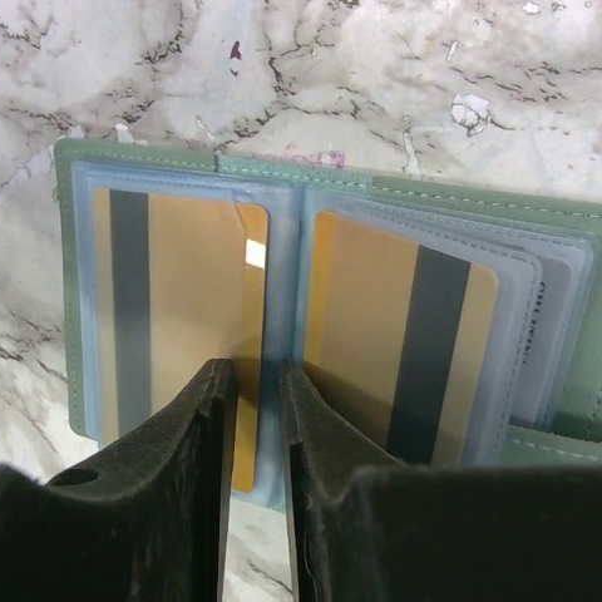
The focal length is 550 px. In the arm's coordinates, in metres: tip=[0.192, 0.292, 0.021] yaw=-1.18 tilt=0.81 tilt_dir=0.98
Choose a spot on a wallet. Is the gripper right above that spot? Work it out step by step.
Wallet: at (447, 297)
Where the gripper would land: (259, 370)
Offset right in the picture ≈ 0.049 m
Offset up in the picture ≈ 0.025 m
Picture right, in the arm's axes = (cos(yaw), sin(yaw)) = (cos(-1.18), sin(-1.18)) = (0.381, -0.925)
Picture up, in the arm's axes = (-sin(yaw), cos(yaw)) = (0.925, 0.381)
Move = offset right × picture right + offset up × picture up = 0.049 × (0.381, -0.925) + 0.025 × (0.925, 0.381) = (0.042, -0.036) m
Target = tip + move = (0.192, 0.292) + (0.042, -0.036) = (0.234, 0.256) m
Length of the move = √(0.042² + (-0.036)²) = 0.055 m
Lined up (within 0.02 m)? 0.055 ≥ 0.02, so no
